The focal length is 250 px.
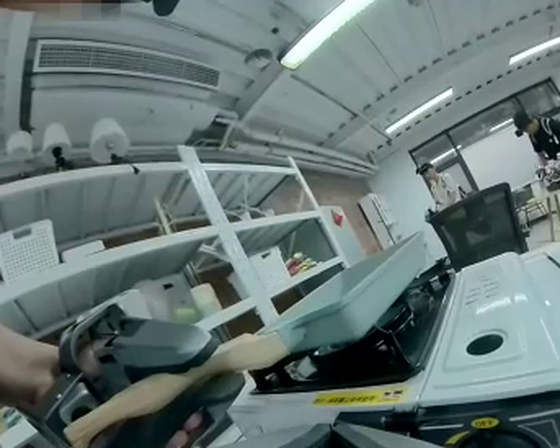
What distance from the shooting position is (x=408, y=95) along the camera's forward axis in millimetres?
3244

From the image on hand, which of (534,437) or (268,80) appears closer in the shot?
(534,437)

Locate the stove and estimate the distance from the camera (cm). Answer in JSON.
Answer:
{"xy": [498, 326], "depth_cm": 10.9}

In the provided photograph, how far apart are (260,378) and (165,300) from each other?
898mm

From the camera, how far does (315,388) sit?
174 mm

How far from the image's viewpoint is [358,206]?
4326 mm

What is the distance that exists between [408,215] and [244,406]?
4.764m

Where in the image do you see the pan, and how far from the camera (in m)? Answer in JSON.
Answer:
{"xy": [368, 293], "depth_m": 0.192}

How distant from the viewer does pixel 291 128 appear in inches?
134.87

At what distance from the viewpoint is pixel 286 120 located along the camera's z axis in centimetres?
320.5

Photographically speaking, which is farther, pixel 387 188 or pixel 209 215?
pixel 387 188

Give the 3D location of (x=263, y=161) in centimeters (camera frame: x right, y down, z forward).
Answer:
(-18.3, -67.8, 277.9)

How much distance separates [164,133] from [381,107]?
2953 mm

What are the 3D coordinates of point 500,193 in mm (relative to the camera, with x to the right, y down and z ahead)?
(1141, -241, 1026)

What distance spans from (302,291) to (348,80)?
100.84 inches

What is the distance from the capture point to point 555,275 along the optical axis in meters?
0.239

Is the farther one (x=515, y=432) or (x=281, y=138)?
(x=281, y=138)

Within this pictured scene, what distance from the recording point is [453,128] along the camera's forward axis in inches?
161.39

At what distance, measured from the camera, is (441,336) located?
140 mm
